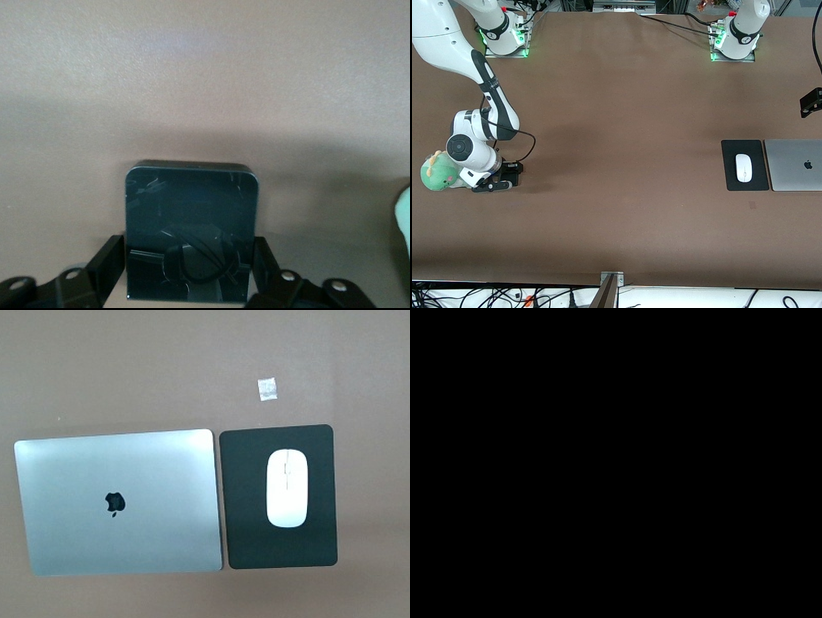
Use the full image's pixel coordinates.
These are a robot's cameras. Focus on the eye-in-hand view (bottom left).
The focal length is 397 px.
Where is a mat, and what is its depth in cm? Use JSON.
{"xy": [246, 505], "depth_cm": 58.2}
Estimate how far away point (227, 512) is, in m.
0.59
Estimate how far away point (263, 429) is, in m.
0.56
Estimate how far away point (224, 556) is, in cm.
59.6
